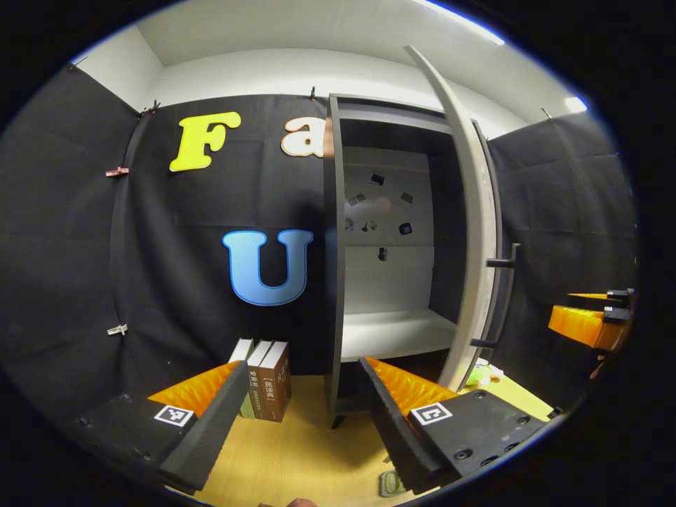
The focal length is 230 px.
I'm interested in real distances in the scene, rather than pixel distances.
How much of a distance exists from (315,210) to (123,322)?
91.6cm

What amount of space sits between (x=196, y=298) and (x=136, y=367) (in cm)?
48.8

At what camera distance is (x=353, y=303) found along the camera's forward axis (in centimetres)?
72.9

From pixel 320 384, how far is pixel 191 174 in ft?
3.415

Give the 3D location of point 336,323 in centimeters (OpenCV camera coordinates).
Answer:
(0.0, 15.0, 40.9)

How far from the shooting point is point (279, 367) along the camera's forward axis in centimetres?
50.7

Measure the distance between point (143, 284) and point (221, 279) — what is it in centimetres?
32.9

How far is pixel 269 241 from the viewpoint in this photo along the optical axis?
78.2cm

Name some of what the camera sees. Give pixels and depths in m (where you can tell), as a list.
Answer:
- grey cabinet (338, 246): 0.393 m
- wooden table (303, 451)
- white shelf (394, 334): 0.542 m

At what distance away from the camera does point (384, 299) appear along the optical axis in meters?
0.745

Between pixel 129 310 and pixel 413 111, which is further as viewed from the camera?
pixel 129 310

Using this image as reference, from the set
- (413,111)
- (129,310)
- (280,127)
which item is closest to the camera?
(413,111)

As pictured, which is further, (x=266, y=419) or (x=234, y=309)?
(x=234, y=309)

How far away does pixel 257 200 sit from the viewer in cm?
76.1

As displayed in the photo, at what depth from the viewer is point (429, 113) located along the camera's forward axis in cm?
45.7

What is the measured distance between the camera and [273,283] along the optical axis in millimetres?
793

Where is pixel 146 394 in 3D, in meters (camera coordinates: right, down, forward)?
(-0.797, 0.720, 0.513)

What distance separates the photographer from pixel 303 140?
79.7cm
